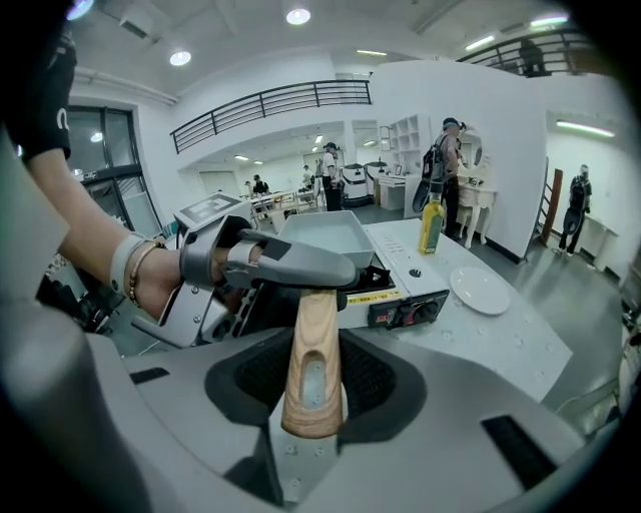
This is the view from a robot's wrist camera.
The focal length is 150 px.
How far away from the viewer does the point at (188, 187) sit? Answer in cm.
394.8 centimeters
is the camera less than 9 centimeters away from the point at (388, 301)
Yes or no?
No
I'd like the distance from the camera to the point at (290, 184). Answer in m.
5.592 meters
